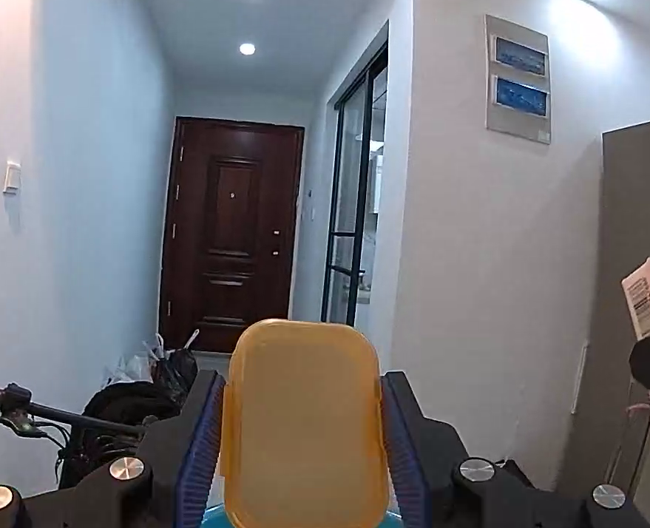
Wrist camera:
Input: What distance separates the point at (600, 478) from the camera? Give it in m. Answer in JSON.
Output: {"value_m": 1.47}
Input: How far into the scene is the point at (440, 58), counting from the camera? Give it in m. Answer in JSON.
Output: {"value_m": 1.54}
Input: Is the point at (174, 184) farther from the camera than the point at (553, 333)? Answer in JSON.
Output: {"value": true}
